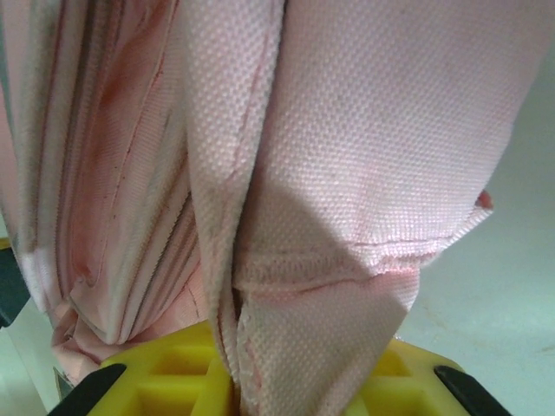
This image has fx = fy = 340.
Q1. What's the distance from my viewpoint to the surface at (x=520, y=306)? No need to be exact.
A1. 14 cm

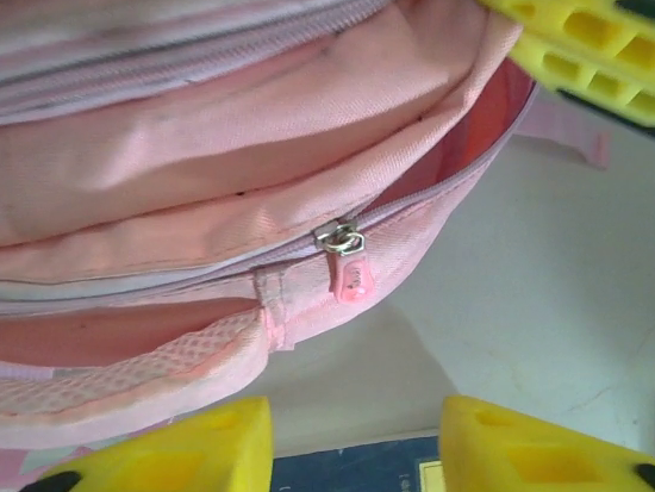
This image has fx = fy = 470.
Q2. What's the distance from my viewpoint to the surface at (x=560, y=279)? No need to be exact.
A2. 28 cm

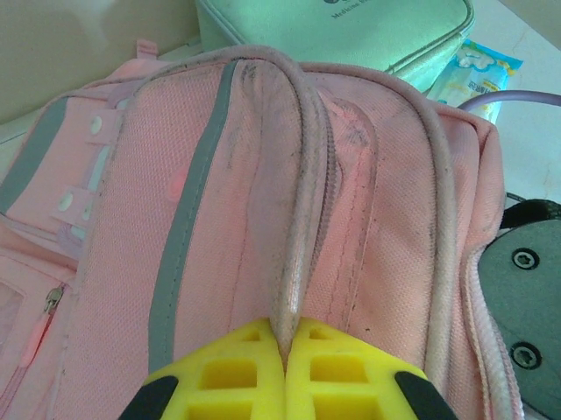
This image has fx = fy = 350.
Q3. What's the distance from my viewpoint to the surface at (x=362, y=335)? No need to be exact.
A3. 9 cm

